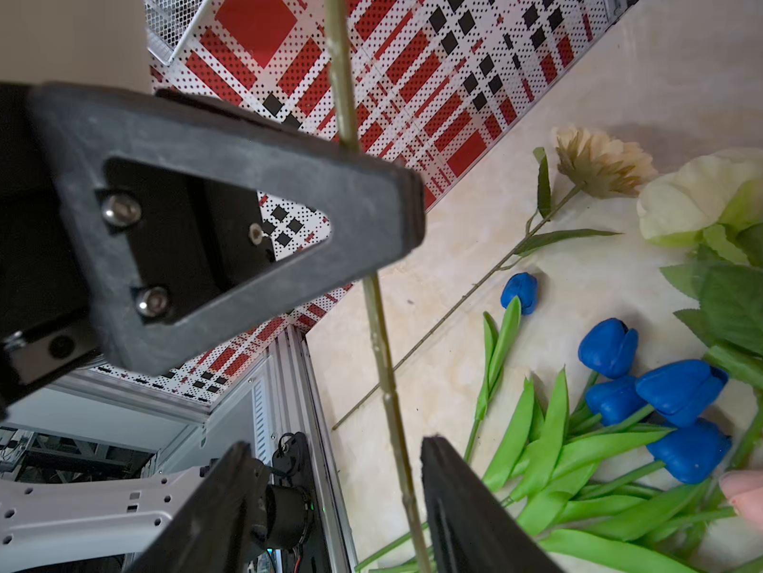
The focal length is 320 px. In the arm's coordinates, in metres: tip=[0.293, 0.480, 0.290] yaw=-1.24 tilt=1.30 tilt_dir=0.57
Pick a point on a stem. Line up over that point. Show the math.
Stem: at (654, 466)
Spot straight below the gripper: (564, 549)
Gap right in the image ≈ 0.075 m
Gap up in the image ≈ 0.039 m
Image right, in the arm's axes = (cos(yaw), sin(yaw)) = (cos(-1.24), sin(-1.24)) = (0.325, -0.946)
Image up, in the arm's axes = (-sin(yaw), cos(yaw)) = (0.946, 0.325)
Move = gap right × image right + gap up × image up = 0.075 × (0.325, -0.946) + 0.039 × (0.946, 0.325) = (0.061, -0.058) m
New position = tip + move = (0.293, 0.480) + (0.061, -0.058) = (0.354, 0.422) m
Length of the move = √(0.061² + (-0.058)²) = 0.084 m
Lined up already (within 0.02 m)? 0.084 ≥ 0.02, so no
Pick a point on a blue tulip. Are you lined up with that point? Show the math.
Blue tulip: at (609, 343)
Spot straight below the gripper: (564, 549)
Gap right in the image ≈ 0.090 m
Gap up in the image ≈ 0.118 m
Image right, in the arm's axes = (cos(yaw), sin(yaw)) = (cos(-1.24), sin(-1.24)) = (0.325, -0.946)
Image up, in the arm's axes = (-sin(yaw), cos(yaw)) = (0.946, 0.325)
Move = gap right × image right + gap up × image up = 0.090 × (0.325, -0.946) + 0.118 × (0.946, 0.325) = (0.141, -0.047) m
New position = tip + move = (0.293, 0.480) + (0.141, -0.047) = (0.434, 0.433) m
Length of the move = √(0.141² + (-0.047)²) = 0.149 m
Lined up (within 0.02 m)? 0.149 ≥ 0.02, so no
